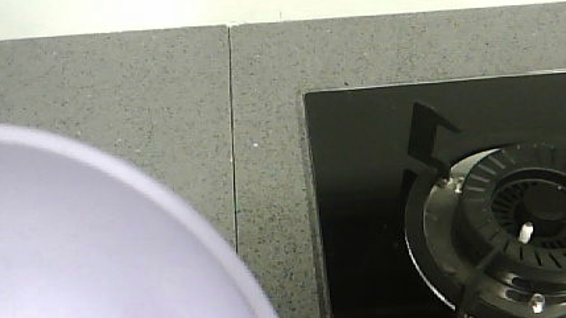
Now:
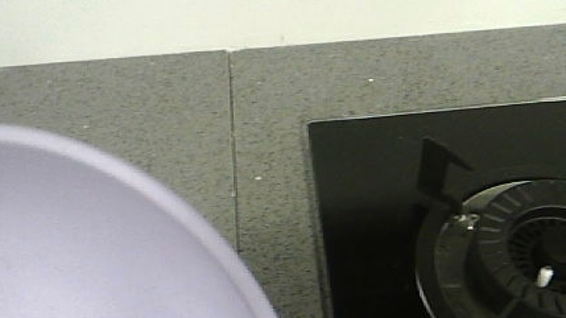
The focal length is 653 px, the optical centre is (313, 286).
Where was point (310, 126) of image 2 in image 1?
[306, 95]
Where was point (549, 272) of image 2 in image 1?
[530, 228]
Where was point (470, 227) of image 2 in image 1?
[457, 190]
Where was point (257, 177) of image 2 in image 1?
[255, 144]
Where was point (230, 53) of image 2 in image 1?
[229, 28]
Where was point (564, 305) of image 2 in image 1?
[543, 258]
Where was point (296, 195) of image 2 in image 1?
[291, 160]
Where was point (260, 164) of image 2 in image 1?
[257, 132]
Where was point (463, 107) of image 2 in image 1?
[453, 79]
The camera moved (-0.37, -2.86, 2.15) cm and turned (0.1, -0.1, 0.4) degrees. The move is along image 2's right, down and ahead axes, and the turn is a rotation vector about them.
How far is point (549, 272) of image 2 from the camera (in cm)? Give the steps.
In image 1: (530, 228)
Lens distortion: small
Corrected for the turn = (530, 228) rotated by (-0.1, 0.1, -0.4) degrees = (531, 228)
Shift in y = 228 - 272 = -44 px
Pixels from centre = 228 - 286 = -58 px
Depth = (focal length * move down - pixels from centre * move ahead) / shift = (653 * (-2.86) - (-58) * 2.15) / (-44) = (-1867.58 - (-124.7)) / (-44) = -1742.88 / (-44) = 39.6 cm
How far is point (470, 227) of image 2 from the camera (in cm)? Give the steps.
In image 1: (457, 190)
Lens distortion: small
Corrected for the turn = (457, 190) rotated by (-0.1, 0.1, -0.4) degrees = (457, 190)
Shift in y = 190 - 227 = -37 px
Pixels from centre = 190 - 286 = -96 px
Depth = (focal length * move down - pixels from centre * move ahead) / shift = (653 * (-2.86) - (-96) * 2.15) / (-37) = (-1867.58 - (-206.4)) / (-37) = -1661.18 / (-37) = 44.9 cm
